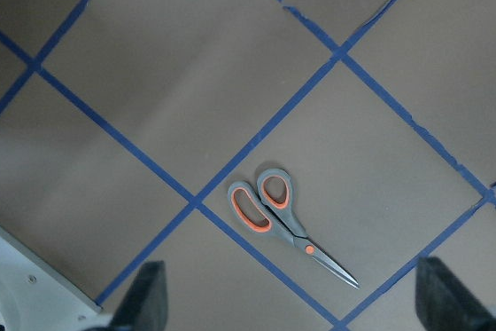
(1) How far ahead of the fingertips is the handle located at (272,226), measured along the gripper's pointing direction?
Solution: ~30.8 centimeters.
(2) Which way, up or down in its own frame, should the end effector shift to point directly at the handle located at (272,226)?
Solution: Down.
